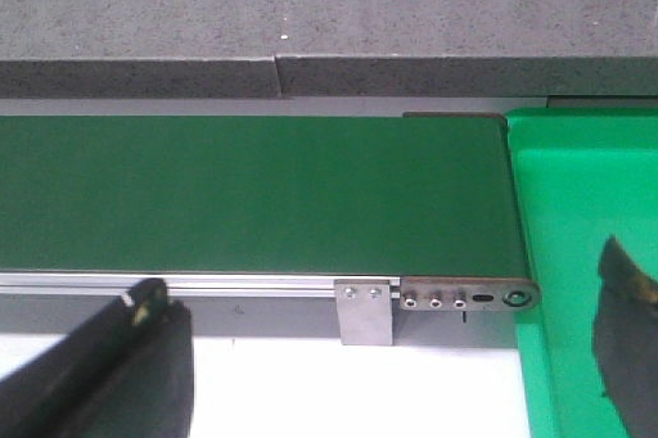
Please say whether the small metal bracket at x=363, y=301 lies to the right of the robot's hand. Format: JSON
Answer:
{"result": false}
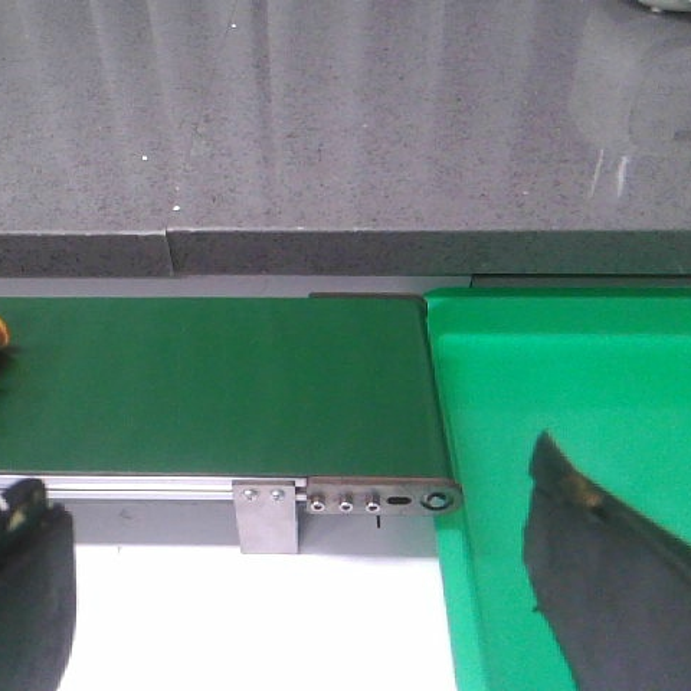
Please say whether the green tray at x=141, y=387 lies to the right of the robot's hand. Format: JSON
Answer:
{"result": false}
